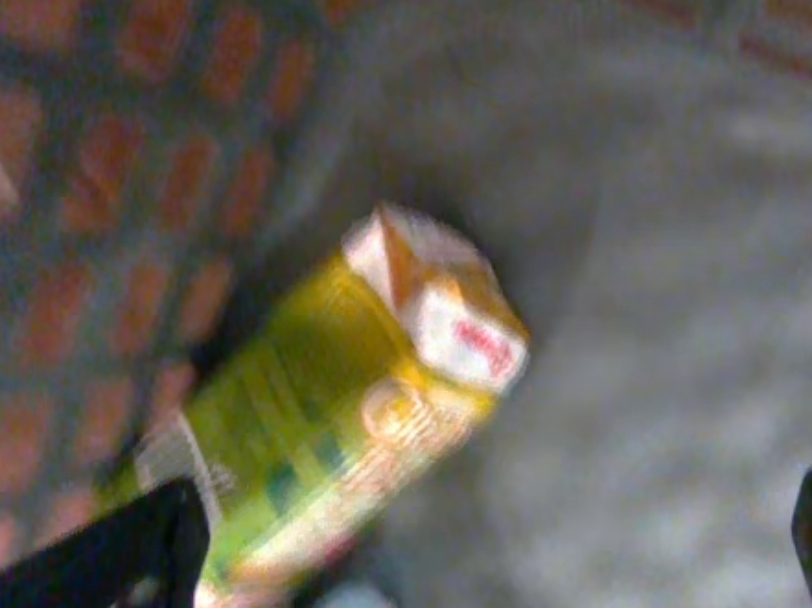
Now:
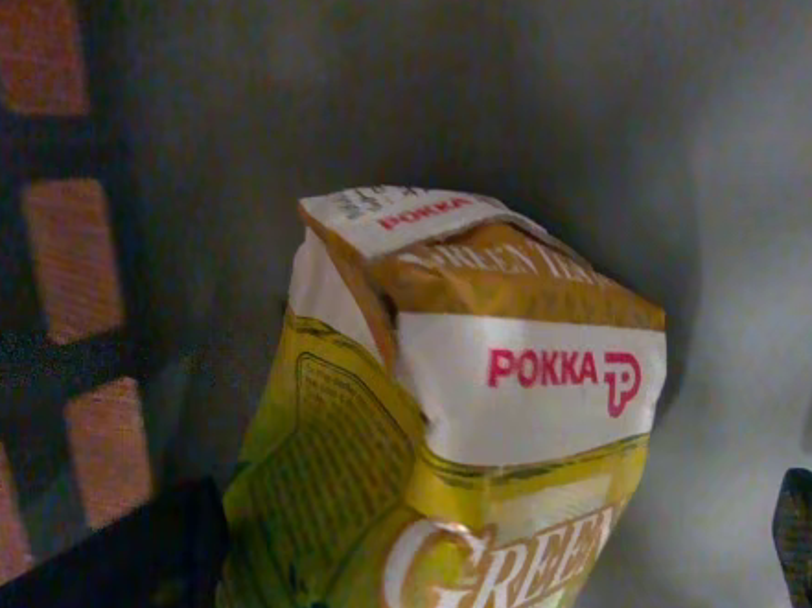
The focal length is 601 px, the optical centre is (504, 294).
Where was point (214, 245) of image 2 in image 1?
[308, 200]
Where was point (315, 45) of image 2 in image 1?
[418, 126]
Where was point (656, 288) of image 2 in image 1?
[537, 324]
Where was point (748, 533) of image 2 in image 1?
[533, 481]
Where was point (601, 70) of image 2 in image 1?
[553, 206]
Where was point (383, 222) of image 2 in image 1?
[424, 233]
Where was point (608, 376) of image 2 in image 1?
[496, 356]
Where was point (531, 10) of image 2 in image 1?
[532, 162]
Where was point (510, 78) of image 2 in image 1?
[509, 189]
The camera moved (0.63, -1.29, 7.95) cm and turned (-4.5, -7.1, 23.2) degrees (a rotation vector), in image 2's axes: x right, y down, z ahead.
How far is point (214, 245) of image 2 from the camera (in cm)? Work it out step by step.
Match in image 1: (308, 200)
Lens distortion: small
Corrected for the turn = (308, 200) rotated by (4.5, 7.1, -23.2) degrees = (355, 225)
Parallax in x = 355 − 214 = 141 px
Pixels from centre = 355 − 504 = -149 px
Depth = (focal length × move right − pixels from centre × move ahead) / parallax = (601 × 0.63 − (-149) × 7.95) / 141 = (378.63 − (-1184.55)) / 141 = 1563.18 / 141 = 11.1 cm
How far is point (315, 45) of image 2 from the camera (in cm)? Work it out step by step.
Match in image 1: (418, 126)
Lens distortion: small
Corrected for the turn = (418, 126) rotated by (4.5, 7.1, -23.2) degrees = (421, 112)
Parallax in x = 421 − 315 = 106 px
Pixels from centre = 421 − 504 = -83 px
Depth = (focal length × move right − pixels from centre × move ahead) / parallax = (601 × 0.63 − (-83) × 7.95) / 106 = (378.63 − (-659.85)) / 106 = 1038.48 / 106 = 9.8 cm
